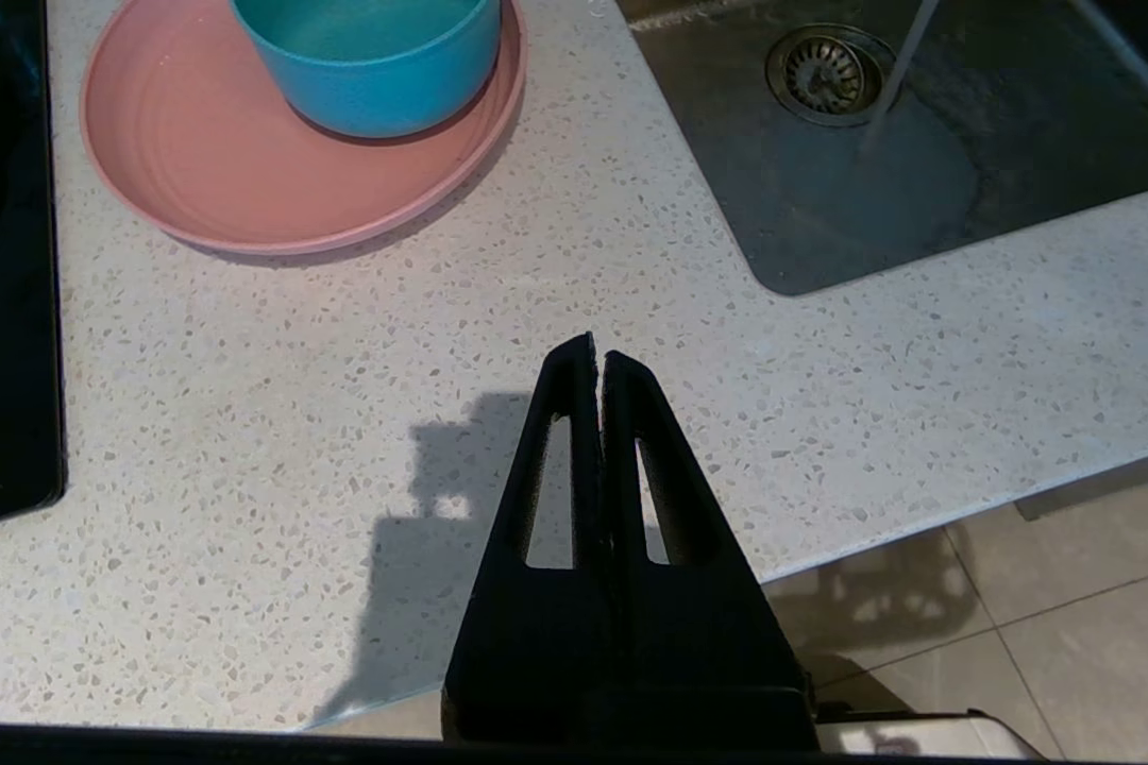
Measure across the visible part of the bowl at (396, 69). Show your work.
True size: about 9.4 cm
Endpoints: (268, 69), (490, 69)
Size in pixels = 490 - 268 = 222 px
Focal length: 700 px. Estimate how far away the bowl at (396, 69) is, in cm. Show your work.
Depth = focal length * true size / size in pixels = 700 * 9.4 / 222 = 29.6 cm
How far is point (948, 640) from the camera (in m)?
0.928
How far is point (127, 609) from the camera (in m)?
0.251
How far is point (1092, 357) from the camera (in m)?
0.273
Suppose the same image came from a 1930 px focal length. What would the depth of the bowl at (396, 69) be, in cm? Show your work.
Depth = focal length * true size / size in pixels = 1930 * 9.4 / 222 = 81.7 cm
